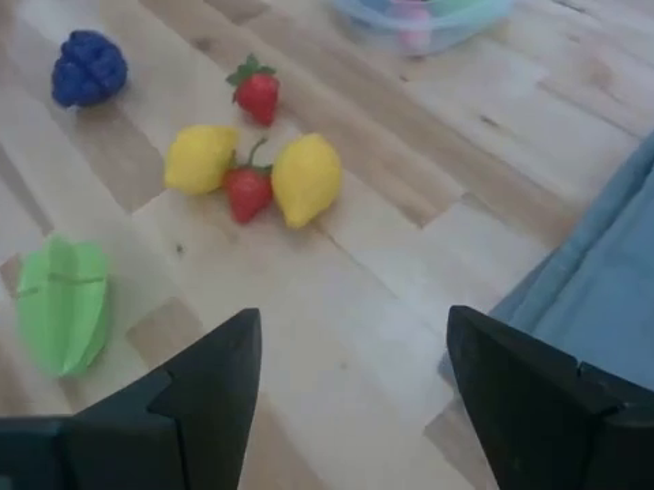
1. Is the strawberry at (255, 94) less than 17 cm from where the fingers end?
No.
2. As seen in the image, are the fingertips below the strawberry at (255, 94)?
Yes.
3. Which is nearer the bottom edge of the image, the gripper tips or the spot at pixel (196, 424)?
The spot at pixel (196, 424).
